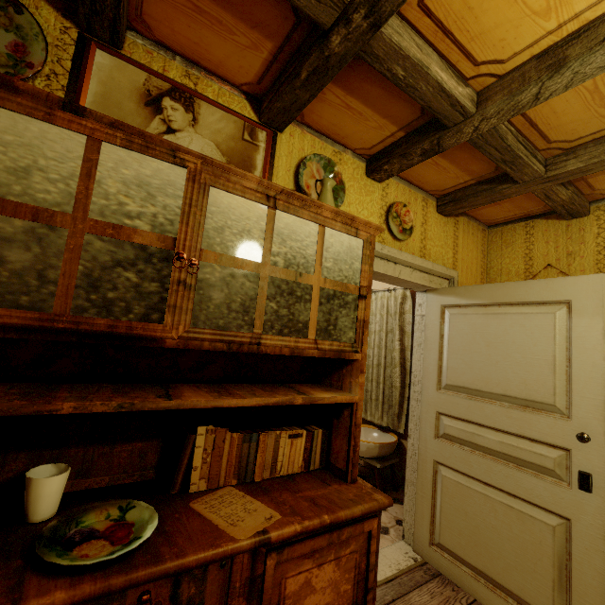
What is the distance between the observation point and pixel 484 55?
1.35 meters

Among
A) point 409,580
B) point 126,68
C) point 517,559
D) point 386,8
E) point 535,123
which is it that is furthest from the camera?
point 409,580

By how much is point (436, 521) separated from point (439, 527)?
0.04 m

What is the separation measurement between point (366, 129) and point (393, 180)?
0.57 metres

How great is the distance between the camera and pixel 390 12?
3.61ft

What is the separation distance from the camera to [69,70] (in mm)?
1264

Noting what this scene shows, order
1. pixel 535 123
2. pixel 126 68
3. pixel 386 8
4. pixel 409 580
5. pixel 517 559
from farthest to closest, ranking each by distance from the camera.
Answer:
pixel 409 580, pixel 517 559, pixel 535 123, pixel 126 68, pixel 386 8

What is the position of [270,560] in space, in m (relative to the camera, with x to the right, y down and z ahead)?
(-0.10, 0.85, 1.00)

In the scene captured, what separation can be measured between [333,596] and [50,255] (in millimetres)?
1518

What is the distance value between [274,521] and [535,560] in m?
1.76

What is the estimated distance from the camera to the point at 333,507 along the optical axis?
1.19 metres

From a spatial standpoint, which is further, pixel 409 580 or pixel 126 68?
pixel 409 580

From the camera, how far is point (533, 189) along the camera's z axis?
2.14 m

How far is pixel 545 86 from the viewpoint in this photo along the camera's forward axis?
1.33 m

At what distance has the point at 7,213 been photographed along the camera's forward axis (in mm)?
779

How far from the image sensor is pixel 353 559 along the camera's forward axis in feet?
3.97

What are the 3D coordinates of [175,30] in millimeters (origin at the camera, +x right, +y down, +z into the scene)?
(-579, -1238, 1378)

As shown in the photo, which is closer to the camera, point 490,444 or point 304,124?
point 304,124

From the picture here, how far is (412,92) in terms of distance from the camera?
1.44m

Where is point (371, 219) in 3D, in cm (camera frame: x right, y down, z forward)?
(51, -60, 220)

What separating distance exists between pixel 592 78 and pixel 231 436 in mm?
2307

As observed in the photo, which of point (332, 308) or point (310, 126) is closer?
point (332, 308)

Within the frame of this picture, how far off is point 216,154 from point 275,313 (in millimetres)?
953
